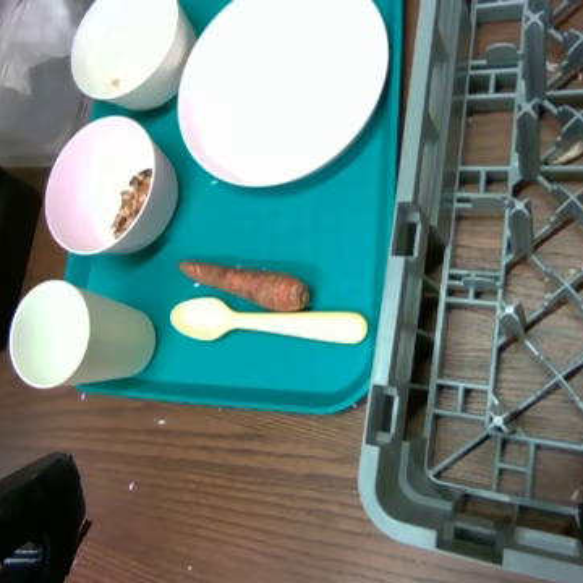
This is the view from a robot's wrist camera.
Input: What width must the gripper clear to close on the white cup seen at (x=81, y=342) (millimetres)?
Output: 65 mm
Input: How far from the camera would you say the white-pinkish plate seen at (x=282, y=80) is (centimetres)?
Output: 44 cm
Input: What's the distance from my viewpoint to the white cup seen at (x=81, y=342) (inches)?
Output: 14 in
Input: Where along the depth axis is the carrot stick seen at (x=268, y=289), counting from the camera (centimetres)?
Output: 38 cm
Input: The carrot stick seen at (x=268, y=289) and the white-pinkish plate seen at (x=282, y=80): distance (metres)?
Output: 0.18 m
